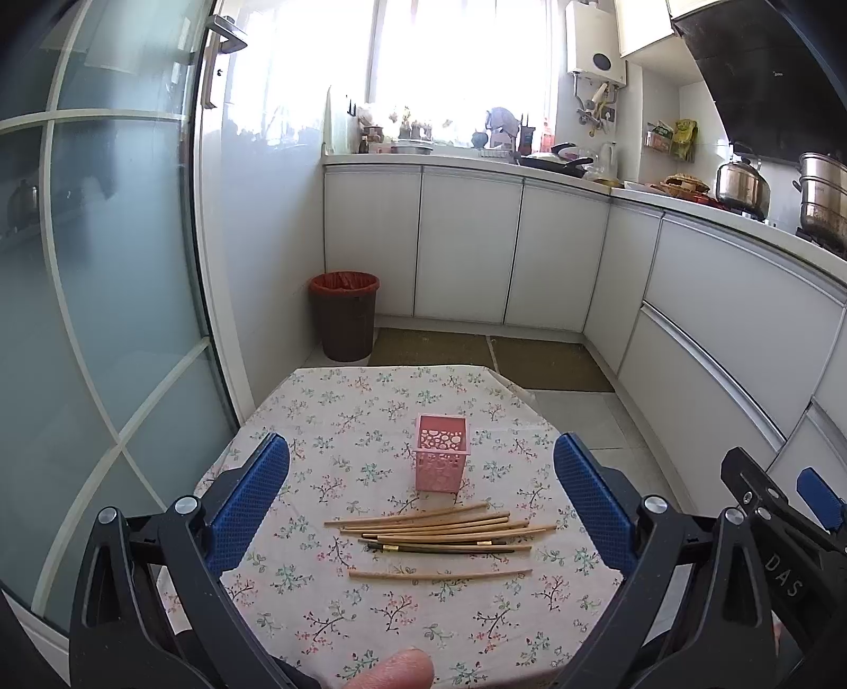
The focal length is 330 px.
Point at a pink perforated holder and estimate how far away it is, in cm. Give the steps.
Location: (442, 450)
Endpoints: (415, 452), (468, 454)
Size in the image = √((468 - 415)² + (454 - 452)²) = 53 px
Physical size ≈ 7.4 cm
Depth = focal length · physical size / size in the image = 330 · 7.4 / 53 = 46.1 cm
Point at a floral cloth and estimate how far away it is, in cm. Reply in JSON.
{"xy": [345, 424], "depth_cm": 59.0}
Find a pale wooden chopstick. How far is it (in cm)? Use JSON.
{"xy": [551, 527], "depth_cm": 40.6}
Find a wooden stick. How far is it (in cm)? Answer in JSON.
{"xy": [351, 573], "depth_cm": 33.8}
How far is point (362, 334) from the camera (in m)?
1.240
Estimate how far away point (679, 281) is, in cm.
73.9
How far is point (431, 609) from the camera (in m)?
0.302
